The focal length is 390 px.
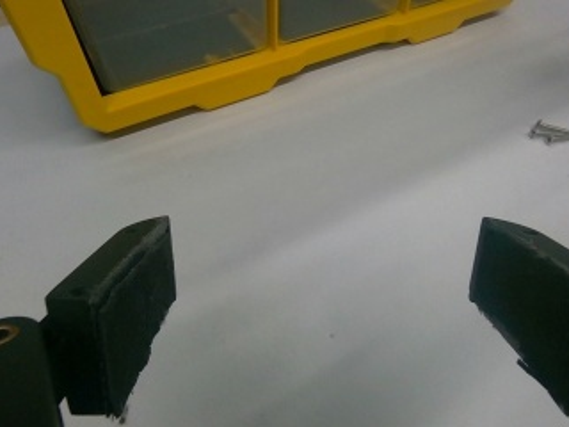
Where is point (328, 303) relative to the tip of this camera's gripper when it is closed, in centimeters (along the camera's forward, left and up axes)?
(7.5, -1.0, -3.6)

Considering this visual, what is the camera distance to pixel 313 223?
219 mm

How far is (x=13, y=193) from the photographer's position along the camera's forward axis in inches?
8.98

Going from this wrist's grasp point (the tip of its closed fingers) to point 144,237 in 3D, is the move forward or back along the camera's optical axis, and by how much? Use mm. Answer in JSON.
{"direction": "back", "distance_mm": 27}

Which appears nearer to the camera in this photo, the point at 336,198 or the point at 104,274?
the point at 104,274

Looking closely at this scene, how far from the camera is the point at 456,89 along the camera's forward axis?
11.74 inches

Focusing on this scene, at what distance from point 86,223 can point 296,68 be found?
0.589ft

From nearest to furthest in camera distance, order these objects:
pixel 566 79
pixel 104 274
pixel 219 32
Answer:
pixel 104 274 → pixel 219 32 → pixel 566 79

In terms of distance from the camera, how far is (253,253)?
0.21 metres

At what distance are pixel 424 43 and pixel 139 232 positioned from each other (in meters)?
0.33

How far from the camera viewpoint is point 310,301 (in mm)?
189

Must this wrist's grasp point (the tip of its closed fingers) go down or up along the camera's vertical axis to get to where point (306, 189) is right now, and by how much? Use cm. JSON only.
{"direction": "up", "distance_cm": 2.2}

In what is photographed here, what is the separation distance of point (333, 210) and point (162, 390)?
12.6 centimetres

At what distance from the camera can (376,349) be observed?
175 mm

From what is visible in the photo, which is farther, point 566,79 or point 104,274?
point 566,79

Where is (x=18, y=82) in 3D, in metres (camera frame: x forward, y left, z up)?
(0.293, 0.201, 0.099)

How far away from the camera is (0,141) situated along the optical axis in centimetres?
25.5

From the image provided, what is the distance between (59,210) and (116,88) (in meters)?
0.08

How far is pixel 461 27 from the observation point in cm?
35.8

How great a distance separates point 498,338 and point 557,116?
7.68 inches

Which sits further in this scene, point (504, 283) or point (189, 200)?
point (189, 200)

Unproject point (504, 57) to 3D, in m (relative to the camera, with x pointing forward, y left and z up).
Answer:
(0.328, -0.190, 0.134)

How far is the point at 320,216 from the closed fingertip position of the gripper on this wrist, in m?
0.11

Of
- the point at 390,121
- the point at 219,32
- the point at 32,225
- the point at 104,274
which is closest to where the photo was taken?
the point at 104,274

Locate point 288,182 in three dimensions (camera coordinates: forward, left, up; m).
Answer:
(0.237, -0.003, 0.019)

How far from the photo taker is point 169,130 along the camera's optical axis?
0.26 m

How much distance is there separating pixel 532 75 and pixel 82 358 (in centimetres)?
37.0
